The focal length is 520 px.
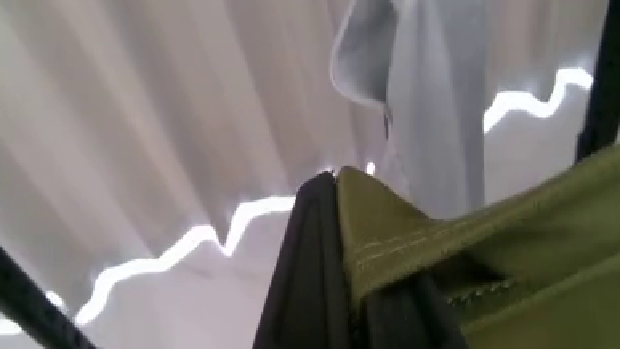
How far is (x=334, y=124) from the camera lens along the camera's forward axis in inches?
50.94

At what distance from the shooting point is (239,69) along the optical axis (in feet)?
3.743

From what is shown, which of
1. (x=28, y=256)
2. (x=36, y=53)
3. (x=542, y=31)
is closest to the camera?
(x=36, y=53)

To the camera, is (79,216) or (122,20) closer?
(122,20)

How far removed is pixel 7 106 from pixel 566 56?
146.4 cm

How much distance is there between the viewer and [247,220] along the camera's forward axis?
55.04 inches

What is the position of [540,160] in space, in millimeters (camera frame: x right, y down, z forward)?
(612, -35, 1397)

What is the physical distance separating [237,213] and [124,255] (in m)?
0.312

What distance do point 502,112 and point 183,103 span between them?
922 millimetres

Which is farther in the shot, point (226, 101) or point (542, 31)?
point (542, 31)

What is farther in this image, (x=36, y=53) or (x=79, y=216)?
(x=79, y=216)

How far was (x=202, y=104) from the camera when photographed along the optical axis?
1.162 metres

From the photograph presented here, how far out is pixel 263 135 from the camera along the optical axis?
1261mm

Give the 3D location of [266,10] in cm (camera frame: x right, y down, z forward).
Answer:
(-9.1, -34.0, 108.8)

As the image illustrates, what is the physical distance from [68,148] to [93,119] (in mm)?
88

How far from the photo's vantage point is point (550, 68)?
1.541m

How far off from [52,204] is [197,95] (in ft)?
1.368

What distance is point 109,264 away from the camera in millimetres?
1311

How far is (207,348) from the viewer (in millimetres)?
1151

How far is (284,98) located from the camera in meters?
1.226

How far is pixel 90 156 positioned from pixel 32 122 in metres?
0.136

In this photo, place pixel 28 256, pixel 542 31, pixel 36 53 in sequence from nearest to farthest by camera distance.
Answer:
pixel 36 53
pixel 28 256
pixel 542 31

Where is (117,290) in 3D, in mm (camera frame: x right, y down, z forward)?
(-502, 303, 1315)
